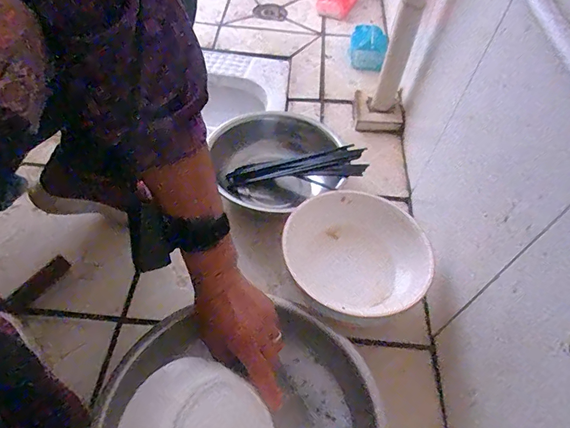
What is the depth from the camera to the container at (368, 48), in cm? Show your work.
Opposite edges: (368, 24), (368, 71)
Actual size across the view ~ 12.8 cm
Size in pixels = 71 - 24 = 47 px
Focal length ~ 400 px
Distance = focal length * actual size / size in pixels = 400 * 12.8 / 47 = 108.9 cm
